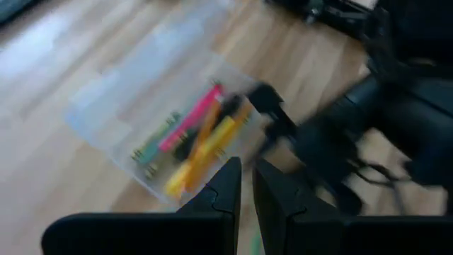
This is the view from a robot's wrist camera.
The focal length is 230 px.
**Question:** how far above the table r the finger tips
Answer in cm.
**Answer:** roughly 20.7 centimeters

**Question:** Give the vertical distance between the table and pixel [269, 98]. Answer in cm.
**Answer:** roughly 9.7 centimeters

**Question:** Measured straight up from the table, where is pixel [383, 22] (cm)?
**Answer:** roughly 18.6 centimeters

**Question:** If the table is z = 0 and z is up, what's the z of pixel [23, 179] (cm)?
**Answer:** roughly 0.0 centimeters

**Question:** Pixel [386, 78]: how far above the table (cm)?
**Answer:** roughly 16.6 centimeters

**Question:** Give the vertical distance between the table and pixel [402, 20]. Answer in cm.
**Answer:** roughly 19.6 centimeters

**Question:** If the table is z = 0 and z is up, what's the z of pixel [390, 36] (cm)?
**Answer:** roughly 18.5 centimeters

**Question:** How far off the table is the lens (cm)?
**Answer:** roughly 31.3 centimeters

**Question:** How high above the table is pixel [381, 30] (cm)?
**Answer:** roughly 18.2 centimeters

